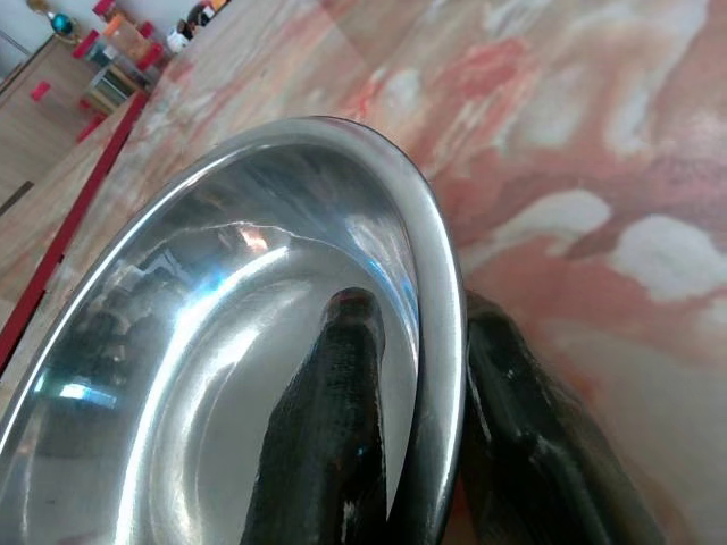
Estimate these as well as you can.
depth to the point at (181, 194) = 16 cm.
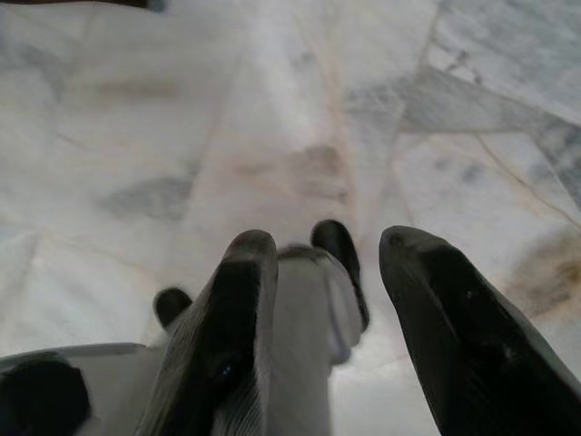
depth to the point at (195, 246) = 67 cm.
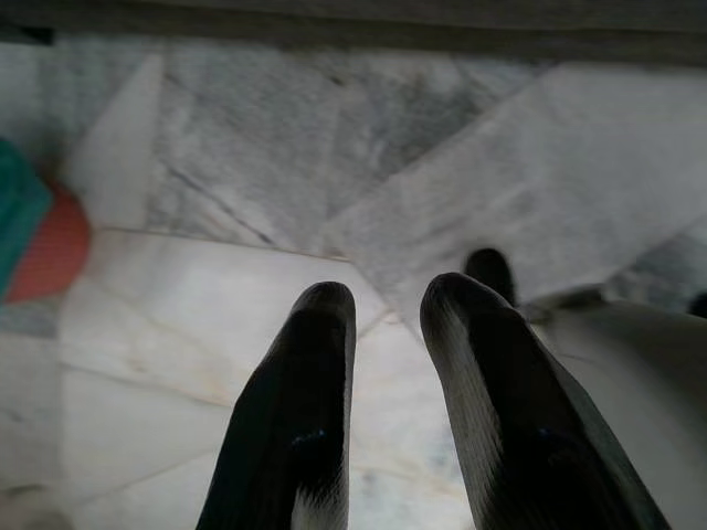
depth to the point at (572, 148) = 63 cm.
